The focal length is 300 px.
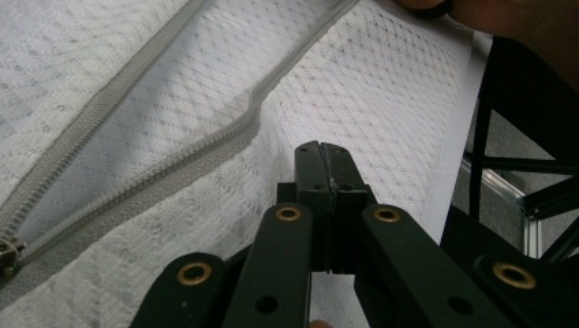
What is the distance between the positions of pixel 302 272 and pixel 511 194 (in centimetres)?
142.8

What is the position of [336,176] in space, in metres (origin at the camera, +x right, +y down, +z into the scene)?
(0.014, 0.004, 0.086)

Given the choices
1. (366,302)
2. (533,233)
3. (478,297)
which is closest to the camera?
(478,297)

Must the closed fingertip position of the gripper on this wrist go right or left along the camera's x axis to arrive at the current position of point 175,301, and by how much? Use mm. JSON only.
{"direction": "left", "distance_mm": 30}

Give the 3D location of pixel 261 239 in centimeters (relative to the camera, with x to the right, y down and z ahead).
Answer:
(-0.6, 1.7, 6.6)

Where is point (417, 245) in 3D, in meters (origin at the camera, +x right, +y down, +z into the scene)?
(0.027, 0.017, 0.063)

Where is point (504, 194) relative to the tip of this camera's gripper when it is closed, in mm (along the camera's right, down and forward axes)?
(846, 120, 1059)

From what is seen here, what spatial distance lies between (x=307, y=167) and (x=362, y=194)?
20 millimetres

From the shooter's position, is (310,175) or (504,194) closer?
(310,175)

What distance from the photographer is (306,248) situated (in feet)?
0.207

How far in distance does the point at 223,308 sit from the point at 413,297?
0.035 m

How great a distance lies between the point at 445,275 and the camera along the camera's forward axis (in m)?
0.055

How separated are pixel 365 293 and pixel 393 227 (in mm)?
19

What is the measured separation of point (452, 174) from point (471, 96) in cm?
7.0

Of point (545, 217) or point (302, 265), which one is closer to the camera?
point (302, 265)

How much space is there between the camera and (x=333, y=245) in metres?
0.082

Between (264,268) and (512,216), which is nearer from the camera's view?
(264,268)

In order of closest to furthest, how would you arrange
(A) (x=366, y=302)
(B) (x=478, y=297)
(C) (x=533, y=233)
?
(B) (x=478, y=297) → (A) (x=366, y=302) → (C) (x=533, y=233)

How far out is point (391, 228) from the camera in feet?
0.223

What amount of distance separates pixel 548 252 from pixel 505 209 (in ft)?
0.605

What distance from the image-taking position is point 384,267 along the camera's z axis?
2.41 inches

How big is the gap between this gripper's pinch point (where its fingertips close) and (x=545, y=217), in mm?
1466

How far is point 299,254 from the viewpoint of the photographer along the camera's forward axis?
0.061 m

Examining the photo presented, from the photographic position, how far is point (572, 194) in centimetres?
105.7

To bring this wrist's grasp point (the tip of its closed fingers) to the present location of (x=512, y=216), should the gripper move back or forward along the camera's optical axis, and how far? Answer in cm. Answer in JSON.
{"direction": "forward", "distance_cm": 103.5}

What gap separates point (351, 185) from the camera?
82 millimetres

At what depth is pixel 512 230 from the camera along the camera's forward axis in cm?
111.5
